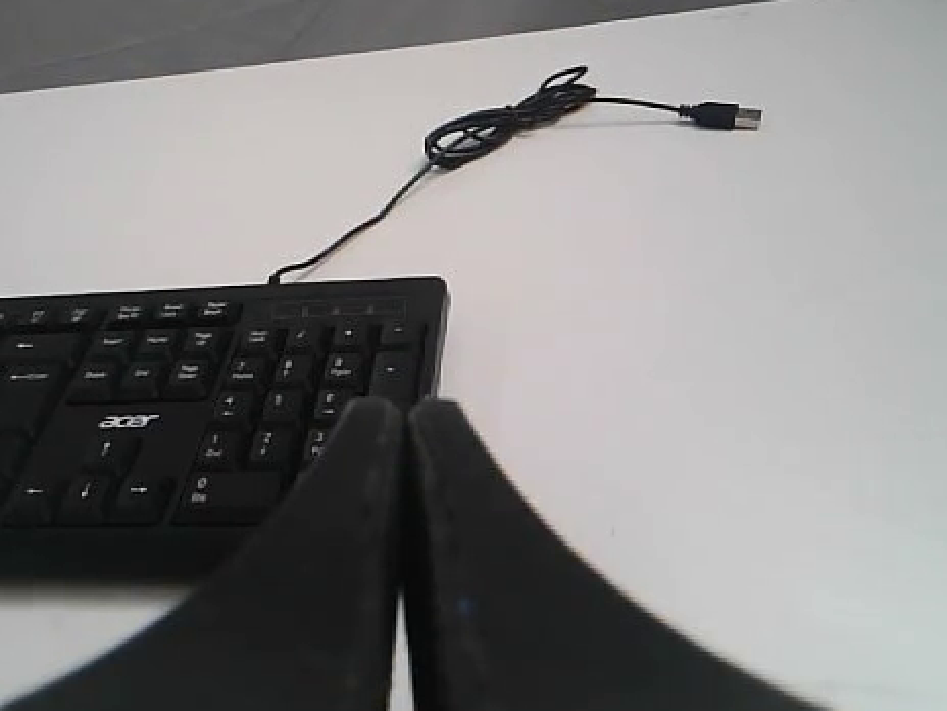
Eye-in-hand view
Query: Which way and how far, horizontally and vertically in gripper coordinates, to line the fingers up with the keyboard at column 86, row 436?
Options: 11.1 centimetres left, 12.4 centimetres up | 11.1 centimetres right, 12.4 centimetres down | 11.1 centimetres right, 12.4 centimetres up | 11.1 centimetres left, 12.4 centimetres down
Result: 11.1 centimetres left, 12.4 centimetres down
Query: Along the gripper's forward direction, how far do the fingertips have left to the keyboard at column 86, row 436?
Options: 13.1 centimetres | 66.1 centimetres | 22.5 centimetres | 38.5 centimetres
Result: 22.5 centimetres
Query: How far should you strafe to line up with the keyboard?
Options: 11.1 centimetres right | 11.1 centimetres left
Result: 11.1 centimetres left
